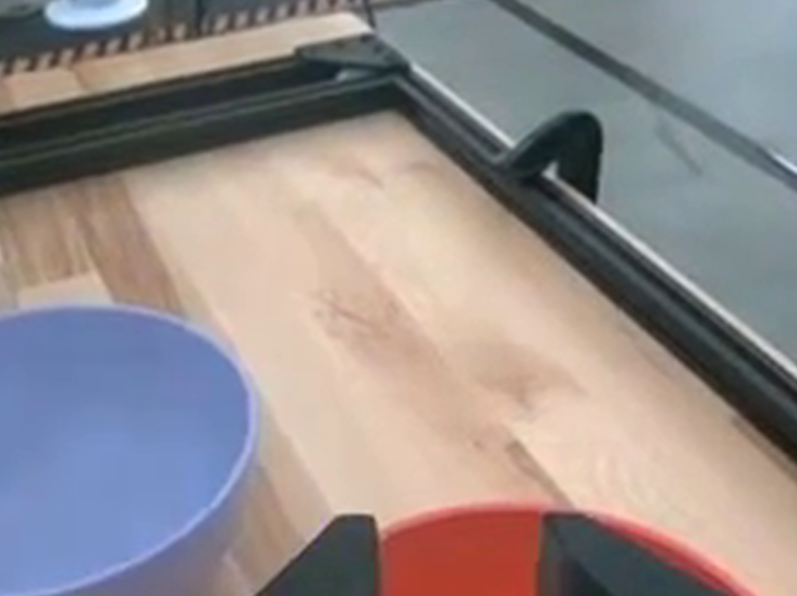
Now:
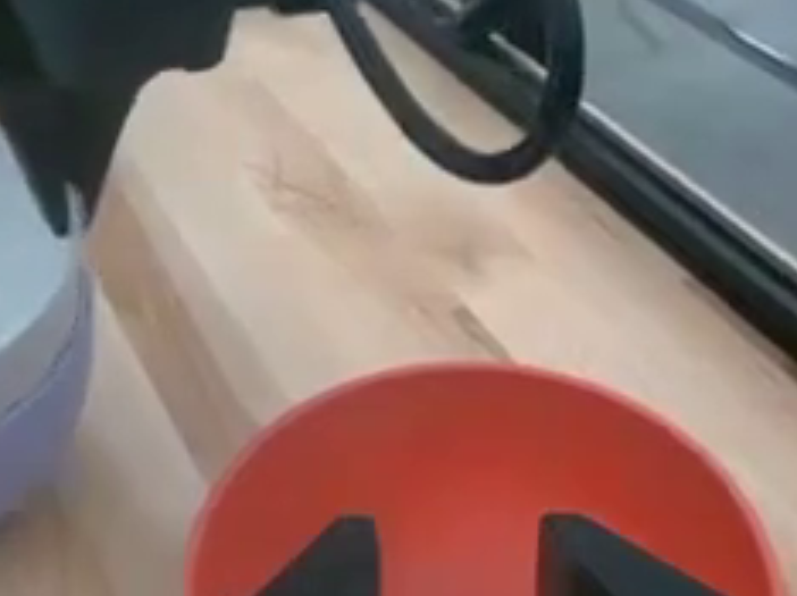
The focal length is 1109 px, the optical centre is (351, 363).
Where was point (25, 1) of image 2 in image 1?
moved
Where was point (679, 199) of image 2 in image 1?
[728, 341]
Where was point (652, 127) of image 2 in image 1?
[691, 248]
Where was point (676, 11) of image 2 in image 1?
[715, 136]
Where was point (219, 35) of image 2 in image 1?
moved
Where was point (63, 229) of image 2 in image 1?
moved
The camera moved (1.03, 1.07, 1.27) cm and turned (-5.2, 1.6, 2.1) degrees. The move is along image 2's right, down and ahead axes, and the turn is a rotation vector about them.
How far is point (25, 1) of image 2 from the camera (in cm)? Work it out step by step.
Same point in image 1: it moved, so can't triangulate
Depth: about 26.1 cm
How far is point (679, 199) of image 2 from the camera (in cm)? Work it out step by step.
Same point in image 1: (728, 341)
Lens distortion: small
With the camera's turn undone = (728, 341) rotated by (5.2, -1.6, -2.1) degrees = (693, 227)
Disparity in y = 227 - 199 = 28 px
Pixels from centre = 227 - 363 = -136 px
Depth = (focal length * move down - pixels from centre * move ahead) / disparity = (1109 * 1.07 - (-136) * 1.27) / 28 = (1186.63 - (-172.72)) / 28 = 1359.35 / 28 = 48.5 cm
